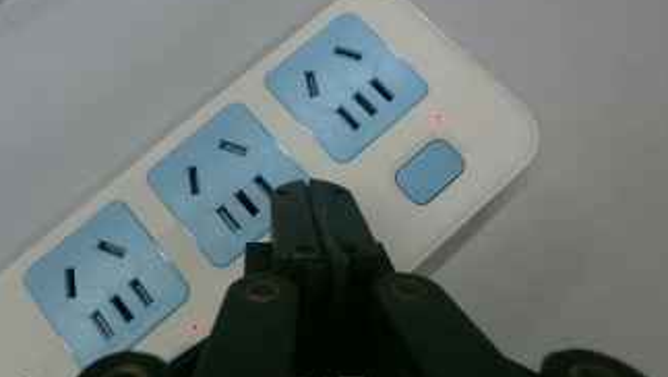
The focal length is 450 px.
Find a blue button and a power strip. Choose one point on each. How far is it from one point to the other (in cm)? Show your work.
Blue button: at (433, 168), depth ≈ 11.9 cm
Power strip: at (367, 108), depth ≈ 12.4 cm
Offset across the image ≈ 2.4 cm
Depth offset = 12.4 − 11.9 = 0.5 cm
Distance = √(offset across the image² + depth offset²) = √(2.4² + 0.5²) = 2.5 cm
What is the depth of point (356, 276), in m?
0.072
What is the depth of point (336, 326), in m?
0.072
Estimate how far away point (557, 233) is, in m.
0.143
